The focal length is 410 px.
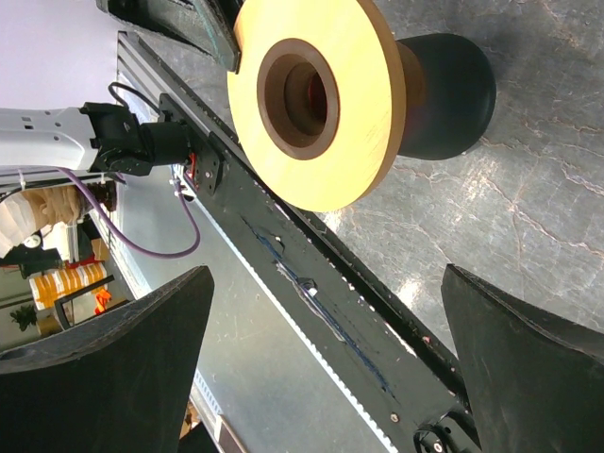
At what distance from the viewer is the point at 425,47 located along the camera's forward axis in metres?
0.25

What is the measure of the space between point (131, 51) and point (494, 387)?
32.22 inches

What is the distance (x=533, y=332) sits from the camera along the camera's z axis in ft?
0.27

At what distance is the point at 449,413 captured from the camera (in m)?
0.35

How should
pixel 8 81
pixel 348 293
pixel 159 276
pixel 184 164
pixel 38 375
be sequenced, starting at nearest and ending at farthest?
1. pixel 38 375
2. pixel 348 293
3. pixel 184 164
4. pixel 8 81
5. pixel 159 276

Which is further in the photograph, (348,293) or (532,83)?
(348,293)

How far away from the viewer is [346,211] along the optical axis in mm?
409

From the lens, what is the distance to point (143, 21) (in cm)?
24.3

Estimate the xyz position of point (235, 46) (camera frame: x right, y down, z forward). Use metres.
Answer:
(-0.037, -0.101, 0.230)

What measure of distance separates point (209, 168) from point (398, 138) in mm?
446

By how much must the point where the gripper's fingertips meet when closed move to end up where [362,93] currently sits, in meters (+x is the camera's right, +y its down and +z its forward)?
(0.018, -0.077, 0.031)

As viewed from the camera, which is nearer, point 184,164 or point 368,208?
point 368,208

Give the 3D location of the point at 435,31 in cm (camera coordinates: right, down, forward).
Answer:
(10.0, -14.6, 29.6)

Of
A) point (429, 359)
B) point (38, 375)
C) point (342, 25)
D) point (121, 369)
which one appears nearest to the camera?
point (38, 375)

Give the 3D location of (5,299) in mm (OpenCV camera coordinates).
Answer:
(-4107, 1017, 5913)

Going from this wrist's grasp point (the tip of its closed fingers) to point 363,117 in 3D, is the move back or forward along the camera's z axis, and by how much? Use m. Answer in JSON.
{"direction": "forward", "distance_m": 0.034}

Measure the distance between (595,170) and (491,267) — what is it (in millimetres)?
99

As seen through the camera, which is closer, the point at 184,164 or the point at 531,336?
the point at 531,336

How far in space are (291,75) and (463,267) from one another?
203 mm

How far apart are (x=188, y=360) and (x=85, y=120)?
48.3 centimetres

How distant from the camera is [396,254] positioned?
0.37 meters

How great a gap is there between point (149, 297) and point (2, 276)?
6.92 m

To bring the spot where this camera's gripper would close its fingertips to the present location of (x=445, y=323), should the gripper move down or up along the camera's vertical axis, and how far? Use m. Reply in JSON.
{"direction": "down", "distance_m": 0.066}

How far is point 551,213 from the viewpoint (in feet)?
0.85

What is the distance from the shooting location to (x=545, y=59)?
0.801 feet

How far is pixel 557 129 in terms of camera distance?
0.808ft

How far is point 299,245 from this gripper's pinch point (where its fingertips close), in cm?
33.0
